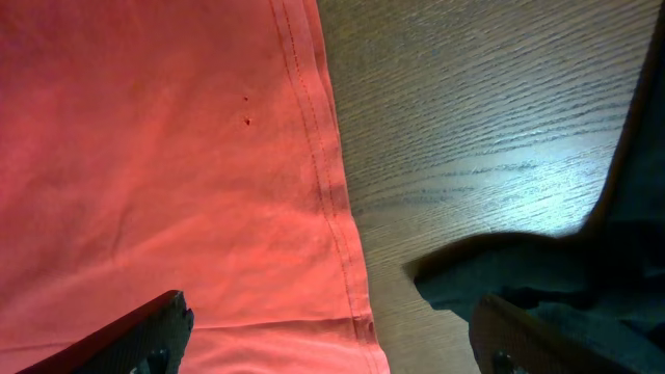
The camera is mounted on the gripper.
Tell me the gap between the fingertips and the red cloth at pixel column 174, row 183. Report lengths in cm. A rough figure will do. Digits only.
14
